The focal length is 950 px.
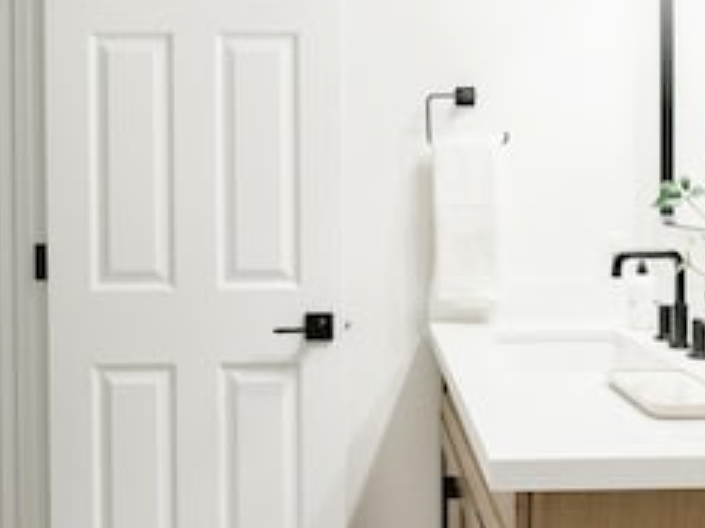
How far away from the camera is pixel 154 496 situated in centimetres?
233

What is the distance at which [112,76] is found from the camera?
7.39 ft

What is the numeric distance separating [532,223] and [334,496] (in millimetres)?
835

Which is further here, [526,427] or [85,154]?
[85,154]

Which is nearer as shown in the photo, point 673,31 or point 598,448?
point 598,448

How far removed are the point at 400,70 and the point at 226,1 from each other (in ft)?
1.52

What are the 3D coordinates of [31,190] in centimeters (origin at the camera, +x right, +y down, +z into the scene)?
(-78, -18, 230)

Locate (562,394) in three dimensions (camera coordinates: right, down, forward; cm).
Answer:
(37, 22, 167)

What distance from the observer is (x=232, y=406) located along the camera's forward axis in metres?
2.33

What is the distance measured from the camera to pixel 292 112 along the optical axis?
2.28 metres

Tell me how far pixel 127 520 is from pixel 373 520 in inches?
24.1

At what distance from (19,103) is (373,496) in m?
1.32

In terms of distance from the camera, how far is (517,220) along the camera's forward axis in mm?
2405

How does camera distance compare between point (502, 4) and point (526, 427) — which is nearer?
point (526, 427)

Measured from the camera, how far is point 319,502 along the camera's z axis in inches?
92.6

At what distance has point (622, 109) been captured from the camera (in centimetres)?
239

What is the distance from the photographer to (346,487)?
2.44 metres

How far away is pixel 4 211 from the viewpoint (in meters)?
2.31

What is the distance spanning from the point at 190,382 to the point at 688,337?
1.15 metres

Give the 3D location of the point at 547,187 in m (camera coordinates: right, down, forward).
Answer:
(0.50, -0.20, 2.40)

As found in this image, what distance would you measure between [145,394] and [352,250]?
0.61 m
